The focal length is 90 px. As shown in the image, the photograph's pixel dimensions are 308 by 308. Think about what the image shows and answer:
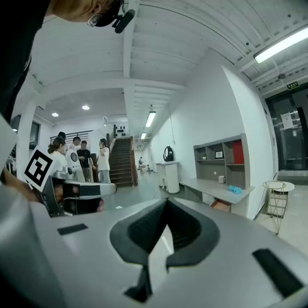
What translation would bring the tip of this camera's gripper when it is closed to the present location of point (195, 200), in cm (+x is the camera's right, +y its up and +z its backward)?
(73.3, -81.1, -133.1)

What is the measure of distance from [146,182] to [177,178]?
1770 millimetres

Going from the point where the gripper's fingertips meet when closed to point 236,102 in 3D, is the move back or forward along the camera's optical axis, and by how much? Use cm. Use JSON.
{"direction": "forward", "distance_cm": 64.2}

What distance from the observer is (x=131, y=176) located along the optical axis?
3.263 meters

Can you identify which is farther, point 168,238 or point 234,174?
point 168,238

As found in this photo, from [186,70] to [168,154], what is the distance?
2.232 metres

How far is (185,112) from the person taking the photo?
1.883 meters

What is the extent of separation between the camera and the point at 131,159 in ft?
10.908

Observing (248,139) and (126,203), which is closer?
(248,139)

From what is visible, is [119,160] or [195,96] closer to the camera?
[195,96]

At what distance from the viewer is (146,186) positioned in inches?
114.94

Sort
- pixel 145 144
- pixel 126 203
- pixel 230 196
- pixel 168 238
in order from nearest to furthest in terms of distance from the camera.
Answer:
pixel 230 196 < pixel 168 238 < pixel 126 203 < pixel 145 144

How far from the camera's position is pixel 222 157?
3.436 ft

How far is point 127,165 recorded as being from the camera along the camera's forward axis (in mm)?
3935

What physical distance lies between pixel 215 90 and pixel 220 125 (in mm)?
557

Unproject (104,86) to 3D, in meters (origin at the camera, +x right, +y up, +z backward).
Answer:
(-1.056, 1.364, -1.556)

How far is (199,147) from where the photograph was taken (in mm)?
1440

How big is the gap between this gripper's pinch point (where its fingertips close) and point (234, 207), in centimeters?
101.8

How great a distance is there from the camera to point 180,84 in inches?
67.68

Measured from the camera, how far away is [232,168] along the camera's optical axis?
905 mm

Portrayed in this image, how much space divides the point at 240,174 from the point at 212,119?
0.902 m

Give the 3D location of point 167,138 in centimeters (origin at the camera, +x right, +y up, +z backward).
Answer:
(46.1, 55.2, -307.3)

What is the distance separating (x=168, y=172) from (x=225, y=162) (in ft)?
4.460

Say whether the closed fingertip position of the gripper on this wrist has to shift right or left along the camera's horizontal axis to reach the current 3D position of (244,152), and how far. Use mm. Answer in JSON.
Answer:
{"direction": "right", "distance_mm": 914}

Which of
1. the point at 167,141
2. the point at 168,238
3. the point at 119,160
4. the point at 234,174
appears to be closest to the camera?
the point at 234,174

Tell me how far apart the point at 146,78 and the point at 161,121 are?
6.467ft

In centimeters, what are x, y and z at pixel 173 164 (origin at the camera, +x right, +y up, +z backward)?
(46.5, -25.5, -212.4)
